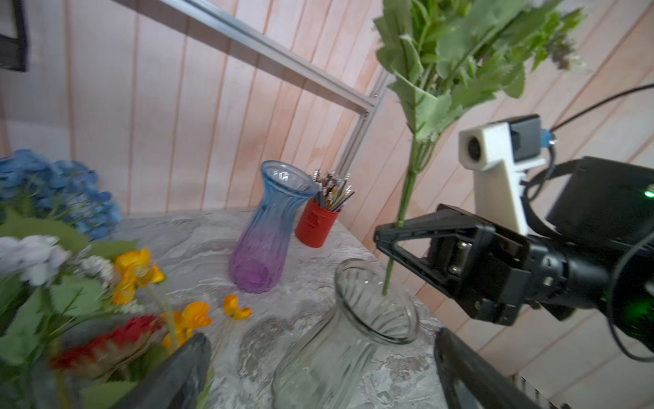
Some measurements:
To remove the red bloom from the shot by discarding one half, right or left, which half goes?

Left

Where, left or right, would the leaf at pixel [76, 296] be in a top-bottom flipped copy of the picture?

Left

Moving sideways at a steady speed, the red bloom would exit the picture slowest by heading which way, left or right?

Right

Which way does the leaf travel if it's shoved outward, away from the photo's middle, right or left?

Left

